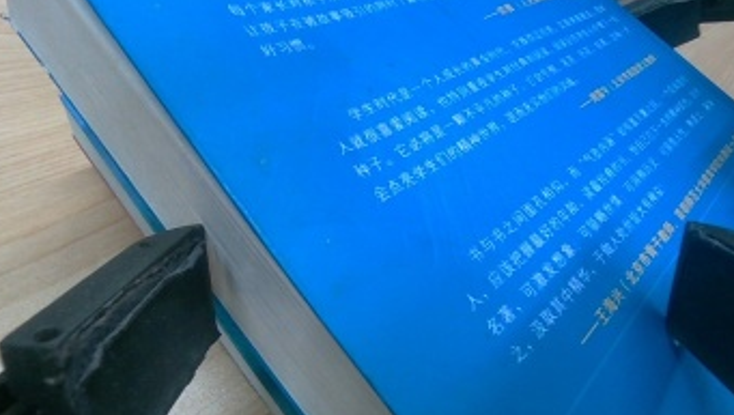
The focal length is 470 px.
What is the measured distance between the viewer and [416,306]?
6.9cm

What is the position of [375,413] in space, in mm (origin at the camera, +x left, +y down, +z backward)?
(-1, 29, -65)

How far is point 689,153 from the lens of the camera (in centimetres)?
12.5

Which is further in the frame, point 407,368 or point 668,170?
point 668,170

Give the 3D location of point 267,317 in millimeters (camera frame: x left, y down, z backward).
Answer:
(17, 18, -79)

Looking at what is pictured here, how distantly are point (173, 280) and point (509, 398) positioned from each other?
0.180 feet

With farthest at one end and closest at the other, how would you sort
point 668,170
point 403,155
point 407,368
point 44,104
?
point 44,104 → point 668,170 → point 403,155 → point 407,368

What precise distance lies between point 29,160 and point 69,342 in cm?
16.2

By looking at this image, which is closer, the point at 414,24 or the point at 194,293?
the point at 194,293

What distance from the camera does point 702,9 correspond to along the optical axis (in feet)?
0.58

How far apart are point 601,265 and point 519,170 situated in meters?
0.03

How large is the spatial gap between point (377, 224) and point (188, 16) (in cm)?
4.9

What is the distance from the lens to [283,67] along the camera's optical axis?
8.5 cm

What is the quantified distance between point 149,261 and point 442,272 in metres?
0.05

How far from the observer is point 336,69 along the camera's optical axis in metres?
0.09

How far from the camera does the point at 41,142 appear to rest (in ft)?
0.62

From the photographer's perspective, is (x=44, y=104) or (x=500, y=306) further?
(x=44, y=104)

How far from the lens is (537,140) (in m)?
0.11

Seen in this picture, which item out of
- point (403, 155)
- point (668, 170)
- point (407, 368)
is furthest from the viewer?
point (668, 170)

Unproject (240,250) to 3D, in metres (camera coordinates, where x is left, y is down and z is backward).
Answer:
(0.020, 0.007, -0.075)

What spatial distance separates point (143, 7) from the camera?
0.263 ft

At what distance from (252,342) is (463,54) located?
8.2 centimetres

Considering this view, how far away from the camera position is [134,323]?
0.221 ft
